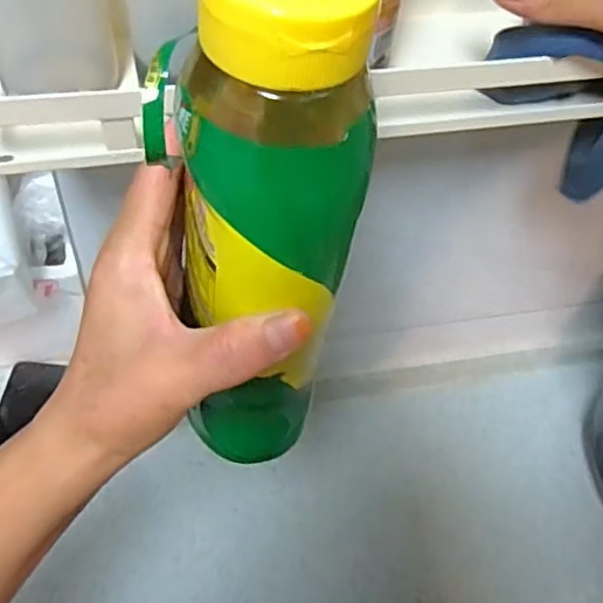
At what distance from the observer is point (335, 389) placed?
2.460ft

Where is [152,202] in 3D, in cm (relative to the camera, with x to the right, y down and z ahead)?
(-5.8, -3.9, 25.3)

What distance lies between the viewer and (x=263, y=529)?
70.1 centimetres

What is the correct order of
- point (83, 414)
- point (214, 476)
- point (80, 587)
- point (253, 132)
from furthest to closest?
point (214, 476) > point (80, 587) > point (83, 414) > point (253, 132)

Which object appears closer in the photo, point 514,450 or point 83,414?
point 83,414

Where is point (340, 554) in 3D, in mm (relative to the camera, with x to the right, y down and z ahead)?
(36, 239, 691)

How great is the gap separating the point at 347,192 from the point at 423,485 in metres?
0.57

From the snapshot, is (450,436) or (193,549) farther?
(450,436)

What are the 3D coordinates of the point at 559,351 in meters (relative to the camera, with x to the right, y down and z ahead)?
(0.298, 0.053, 0.809)

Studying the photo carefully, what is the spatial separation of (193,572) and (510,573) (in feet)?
1.01

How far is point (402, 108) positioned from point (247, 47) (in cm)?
18.4

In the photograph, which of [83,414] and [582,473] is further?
[582,473]

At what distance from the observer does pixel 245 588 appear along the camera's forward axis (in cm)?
67.5

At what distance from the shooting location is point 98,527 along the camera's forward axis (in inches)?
26.75

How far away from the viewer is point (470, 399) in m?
0.80

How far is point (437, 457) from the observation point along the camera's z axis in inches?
29.73

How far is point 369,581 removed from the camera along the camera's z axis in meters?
0.68

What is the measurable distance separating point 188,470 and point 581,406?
17.67 inches

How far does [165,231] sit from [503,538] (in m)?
0.59

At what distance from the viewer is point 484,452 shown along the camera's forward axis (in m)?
0.77

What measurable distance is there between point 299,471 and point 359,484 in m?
0.06

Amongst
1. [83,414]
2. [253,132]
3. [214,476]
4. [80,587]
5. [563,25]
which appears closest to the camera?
[253,132]

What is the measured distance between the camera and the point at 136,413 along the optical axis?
0.24 meters
